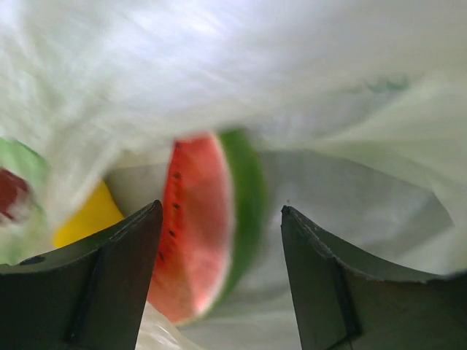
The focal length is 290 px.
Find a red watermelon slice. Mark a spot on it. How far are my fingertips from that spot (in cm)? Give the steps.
Where the fingertips would meet: at (221, 210), depth ~ 14.9 cm
Red watermelon slice: at (214, 196), depth ~ 14.1 cm
Forward = object depth - fingertip depth = 14.1 - 14.9 = -0.8 cm
Right of the fingertips ~ -0.3 cm
Down from the fingertips ~ -0.8 cm
Total distance = sqrt(forward**2 + right**2 + down**2) = sqrt((-0.8)**2 + (-0.3)**2 + (-0.8)**2) = 1.2 cm
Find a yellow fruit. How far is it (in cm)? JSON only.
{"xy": [99, 213], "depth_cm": 16.4}
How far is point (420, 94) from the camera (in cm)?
14.2
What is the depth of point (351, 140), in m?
0.155
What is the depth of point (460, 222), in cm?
15.4
